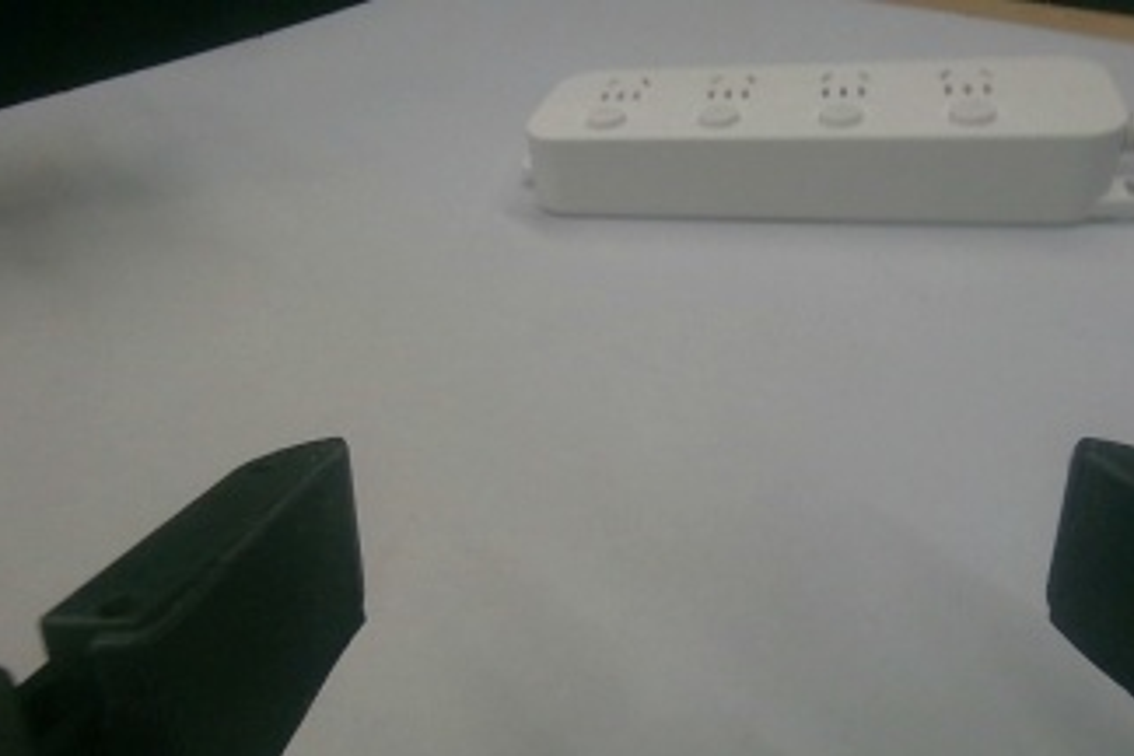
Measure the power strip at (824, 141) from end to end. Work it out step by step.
Actual span: about 19.3 cm
Endpoints: (530, 141), (1121, 141)
Span in the image = 1121 - 530 = 591 px
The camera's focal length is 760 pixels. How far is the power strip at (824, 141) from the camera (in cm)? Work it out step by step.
Distance = focal length * actual span / span in the image = 760 * 19.3 / 591 = 24.8 cm
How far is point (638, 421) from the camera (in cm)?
20.7
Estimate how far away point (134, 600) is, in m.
0.060
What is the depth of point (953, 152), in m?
0.242
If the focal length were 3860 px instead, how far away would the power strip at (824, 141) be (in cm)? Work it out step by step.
Distance = focal length * actual span / span in the image = 3860 * 19.3 / 591 = 126.1 cm
